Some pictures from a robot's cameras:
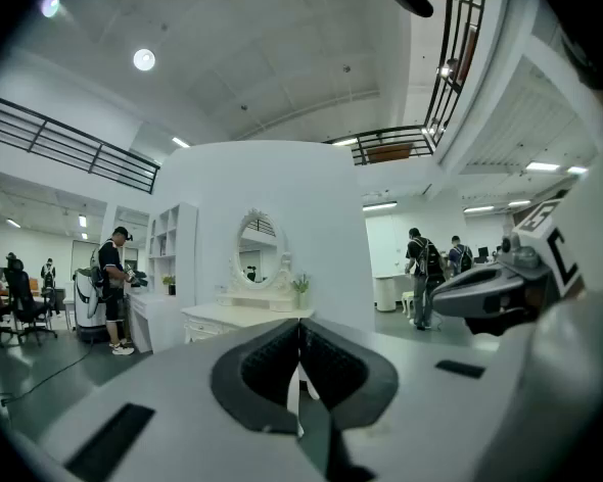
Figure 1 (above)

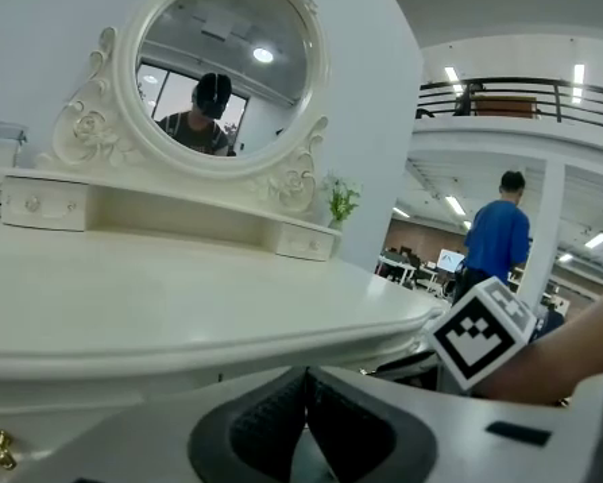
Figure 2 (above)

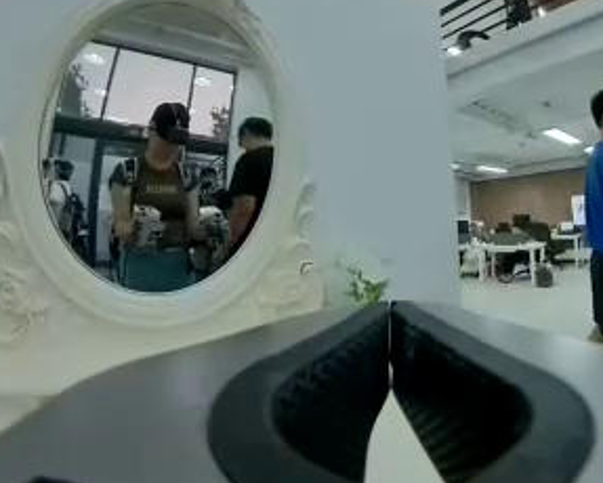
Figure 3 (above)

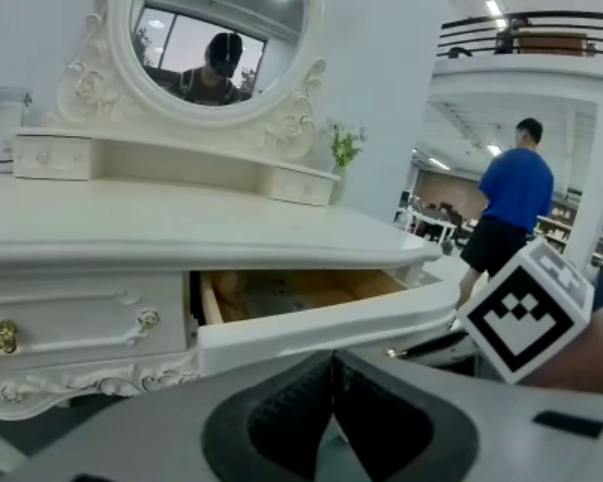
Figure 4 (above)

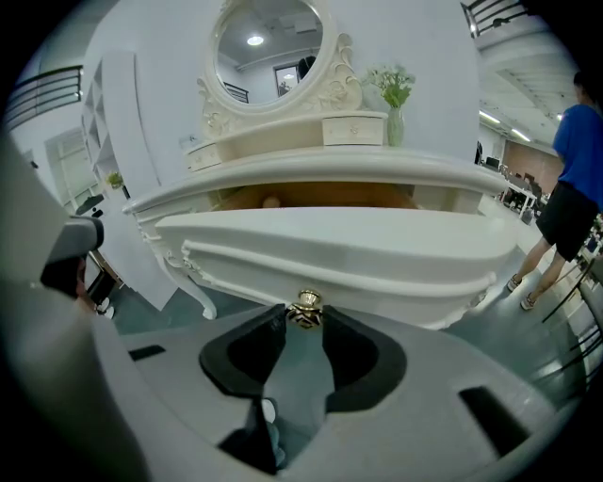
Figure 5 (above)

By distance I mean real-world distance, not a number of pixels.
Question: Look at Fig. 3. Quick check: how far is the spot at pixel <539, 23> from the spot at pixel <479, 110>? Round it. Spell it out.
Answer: One hundred sixty-five centimetres.

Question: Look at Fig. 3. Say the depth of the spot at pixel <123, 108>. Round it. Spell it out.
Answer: Fifty-six centimetres.

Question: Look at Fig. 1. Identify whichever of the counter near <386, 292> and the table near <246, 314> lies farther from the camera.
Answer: The counter.

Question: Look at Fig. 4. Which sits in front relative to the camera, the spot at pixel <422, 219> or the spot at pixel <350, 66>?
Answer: The spot at pixel <350, 66>.

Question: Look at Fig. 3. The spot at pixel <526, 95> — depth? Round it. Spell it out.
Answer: Two hundred eighty-one centimetres.

